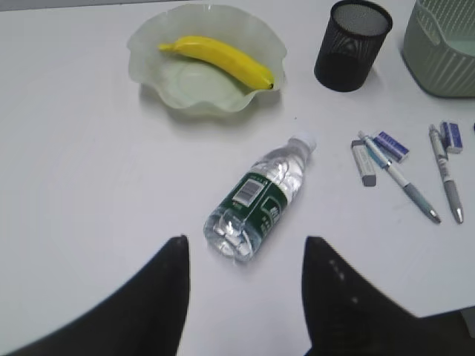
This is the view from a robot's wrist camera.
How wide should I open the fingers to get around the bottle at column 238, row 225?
I'd put it at 2.1 inches.
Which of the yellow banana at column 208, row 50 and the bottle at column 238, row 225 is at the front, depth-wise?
It looks like the bottle is nearer.
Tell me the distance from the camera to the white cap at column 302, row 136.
That's 17.2 inches.
